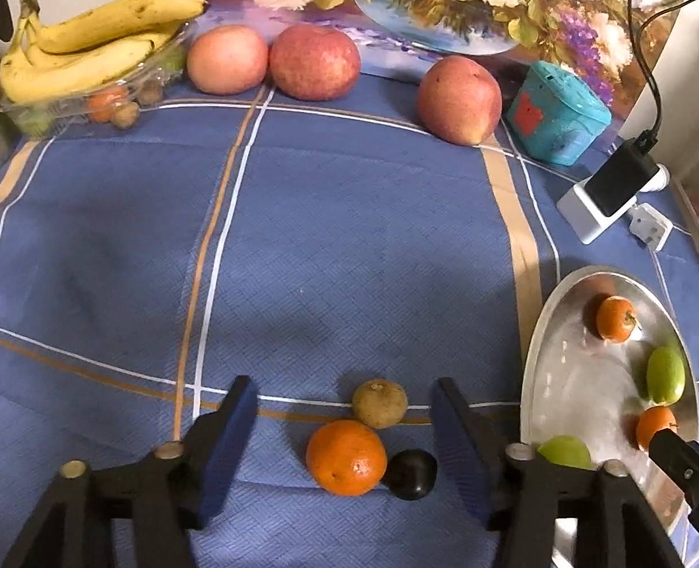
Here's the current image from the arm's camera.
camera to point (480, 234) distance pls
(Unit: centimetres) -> about 23.7 centimetres
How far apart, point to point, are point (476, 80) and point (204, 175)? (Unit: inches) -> about 8.8 inches
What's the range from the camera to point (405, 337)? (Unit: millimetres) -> about 196 millimetres
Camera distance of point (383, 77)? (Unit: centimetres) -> about 32.0 centimetres
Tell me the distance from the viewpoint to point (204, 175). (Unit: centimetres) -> about 22.2 centimetres
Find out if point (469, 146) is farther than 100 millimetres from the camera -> yep
